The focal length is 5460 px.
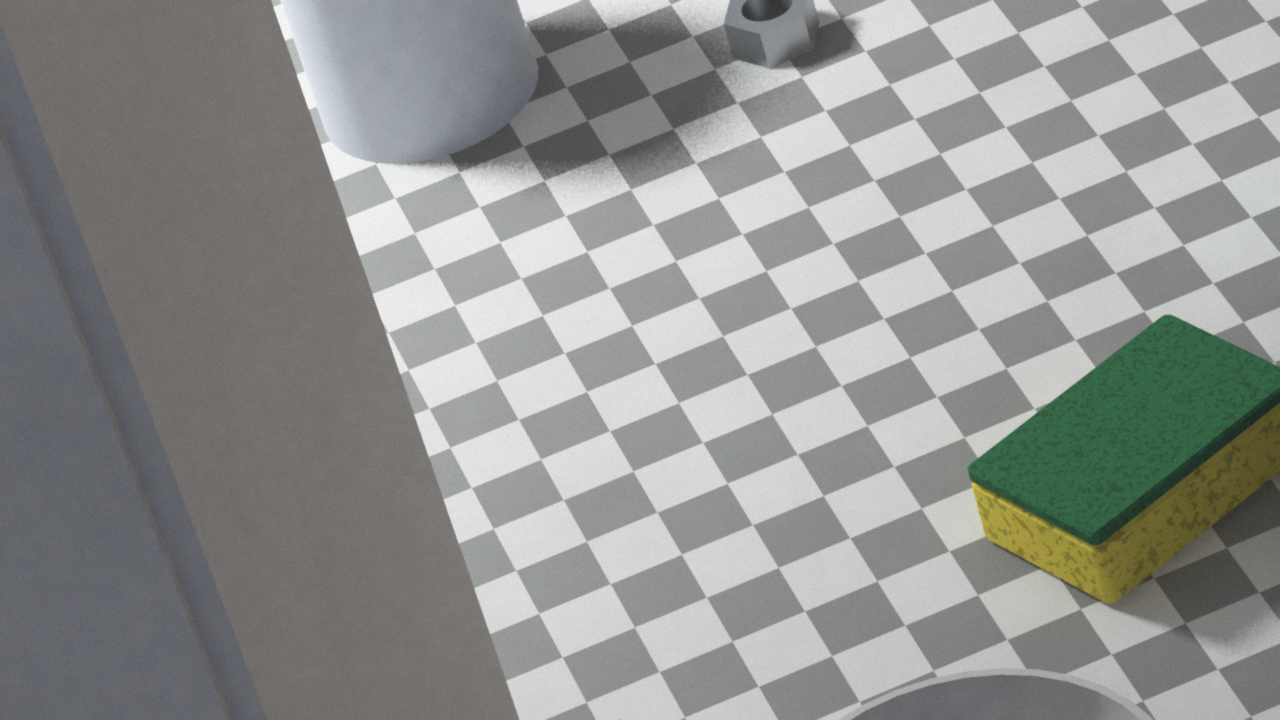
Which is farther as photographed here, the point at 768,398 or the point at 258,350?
the point at 768,398

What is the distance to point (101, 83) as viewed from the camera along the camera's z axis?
49.78 inches

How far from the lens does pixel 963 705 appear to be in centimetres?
175.7

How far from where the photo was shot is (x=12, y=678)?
4.280 feet

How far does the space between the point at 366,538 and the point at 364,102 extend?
0.674 m

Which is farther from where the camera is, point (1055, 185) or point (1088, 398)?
point (1055, 185)

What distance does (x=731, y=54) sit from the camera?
6.977 feet

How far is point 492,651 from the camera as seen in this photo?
1.585 meters

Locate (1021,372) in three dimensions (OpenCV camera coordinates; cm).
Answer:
(13.5, 0.4, 192.9)

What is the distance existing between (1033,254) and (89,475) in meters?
0.768

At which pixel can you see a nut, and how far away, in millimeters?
[770,30], 2103 millimeters

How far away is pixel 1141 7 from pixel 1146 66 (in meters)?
0.039

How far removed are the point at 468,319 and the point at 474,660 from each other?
0.486m

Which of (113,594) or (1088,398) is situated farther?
(1088,398)

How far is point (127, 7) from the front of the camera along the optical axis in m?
1.300

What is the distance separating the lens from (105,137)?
1260mm

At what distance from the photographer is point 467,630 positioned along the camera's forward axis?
1556 mm

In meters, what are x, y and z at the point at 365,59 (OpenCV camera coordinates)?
(-0.105, -0.115, 2.093)
